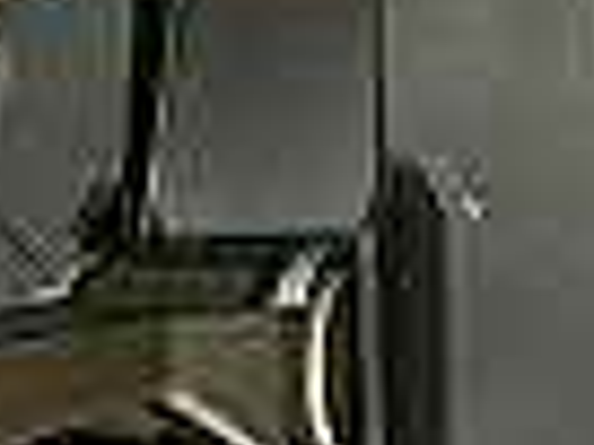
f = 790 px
deeper object, point (580, 65) vs point (196, 109):
point (196, 109)
point (353, 231) depth:
49.7 cm
dist point (580, 65) to point (353, 231):
16.1 cm
estimated depth of point (266, 370):
36.1 cm
